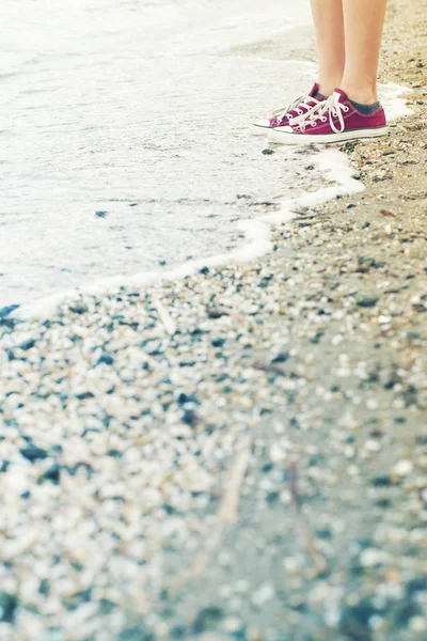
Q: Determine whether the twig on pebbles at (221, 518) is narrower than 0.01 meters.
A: No.
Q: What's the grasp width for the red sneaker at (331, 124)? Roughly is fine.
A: About 0.1 meters.
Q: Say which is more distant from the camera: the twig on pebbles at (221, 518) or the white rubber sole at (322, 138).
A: The white rubber sole.
